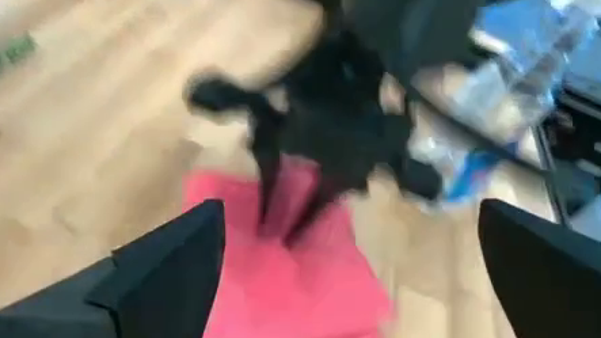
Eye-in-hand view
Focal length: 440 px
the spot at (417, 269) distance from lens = 39.3 centimeters
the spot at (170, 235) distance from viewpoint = 8.4 centimeters
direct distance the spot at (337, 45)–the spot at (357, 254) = 18.7 centimeters
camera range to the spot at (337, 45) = 26.8 centimeters
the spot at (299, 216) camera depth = 33.4 centimeters
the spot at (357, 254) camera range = 37.8 centimeters
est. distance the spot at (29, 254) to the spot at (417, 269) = 30.0 centimeters
